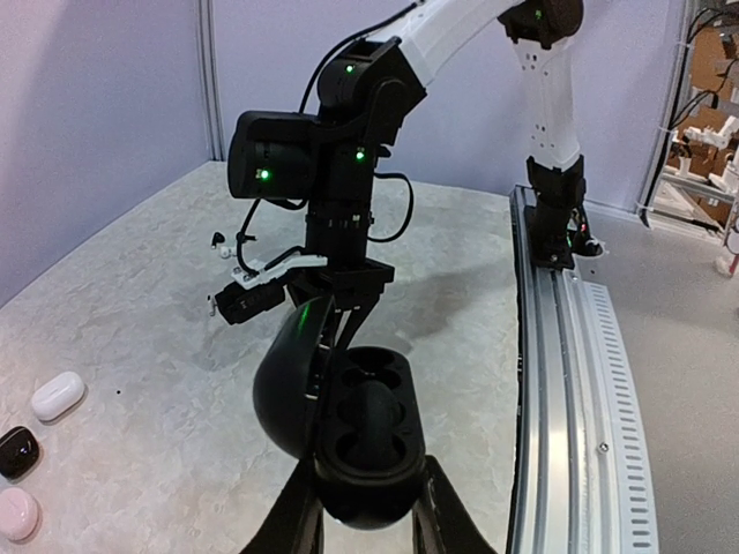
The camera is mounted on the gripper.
Question: What depth would a depth sensor at the camera report for the spot at pixel (649,286)? Use a full sentence.
Answer: From the viewpoint of this photo, the spot at pixel (649,286) is 50.3 cm away.

Question: Hey, which is nearer the camera, the spot at pixel (550,181) or the spot at pixel (311,25)? Use a full sentence.
Answer: Out of the spot at pixel (550,181) and the spot at pixel (311,25), closest to the camera is the spot at pixel (550,181).

Question: Is the spot at pixel (126,110) in front of the spot at pixel (319,399), as seen from the camera? True or false?
Answer: false

Question: the spot at pixel (75,260) vs the spot at pixel (484,534), which is further away
Use a full sentence.
Answer: Between the spot at pixel (484,534) and the spot at pixel (75,260), the one that lies farther from the camera is the spot at pixel (75,260).

Question: Q: distance between the spot at pixel (126,110) and the spot at pixel (319,399)? Use a full sentence.
Answer: The real-world distance between the spot at pixel (126,110) and the spot at pixel (319,399) is approximately 78.6 cm.

